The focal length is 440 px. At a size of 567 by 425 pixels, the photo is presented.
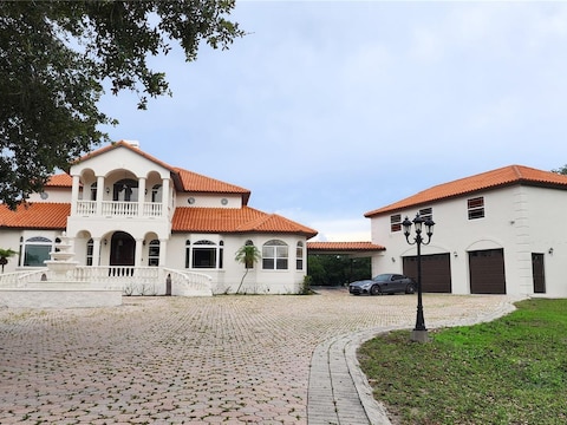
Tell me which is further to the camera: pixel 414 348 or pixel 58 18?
pixel 414 348

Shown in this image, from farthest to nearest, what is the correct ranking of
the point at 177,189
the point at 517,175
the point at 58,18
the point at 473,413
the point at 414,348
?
the point at 177,189
the point at 517,175
the point at 414,348
the point at 58,18
the point at 473,413

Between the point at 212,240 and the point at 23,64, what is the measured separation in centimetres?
1897

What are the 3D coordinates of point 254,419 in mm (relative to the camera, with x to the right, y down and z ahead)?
(-296, 2107, 4455)

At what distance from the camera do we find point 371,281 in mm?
25508

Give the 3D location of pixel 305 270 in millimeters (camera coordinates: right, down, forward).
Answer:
(1296, 3503, 26315)

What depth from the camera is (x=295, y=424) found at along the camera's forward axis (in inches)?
173

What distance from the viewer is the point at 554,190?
75.9 ft

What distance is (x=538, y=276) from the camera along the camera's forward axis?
22.3 meters

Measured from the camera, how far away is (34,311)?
15241mm

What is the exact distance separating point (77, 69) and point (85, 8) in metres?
1.36

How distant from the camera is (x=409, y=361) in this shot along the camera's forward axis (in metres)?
7.48

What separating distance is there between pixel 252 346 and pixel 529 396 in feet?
15.4

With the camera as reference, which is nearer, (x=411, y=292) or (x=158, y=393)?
(x=158, y=393)

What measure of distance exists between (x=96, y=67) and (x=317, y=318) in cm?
919

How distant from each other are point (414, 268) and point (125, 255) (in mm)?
18091

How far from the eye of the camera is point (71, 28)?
7345mm

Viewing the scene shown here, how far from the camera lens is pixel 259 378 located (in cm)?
610

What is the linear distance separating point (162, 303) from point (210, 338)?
8638mm

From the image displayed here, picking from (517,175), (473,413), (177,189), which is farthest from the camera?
(177,189)

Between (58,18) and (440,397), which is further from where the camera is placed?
(58,18)

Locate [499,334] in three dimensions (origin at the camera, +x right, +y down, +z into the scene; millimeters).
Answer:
(5045, 2866, 10402)

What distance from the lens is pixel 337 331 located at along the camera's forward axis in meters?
10.7
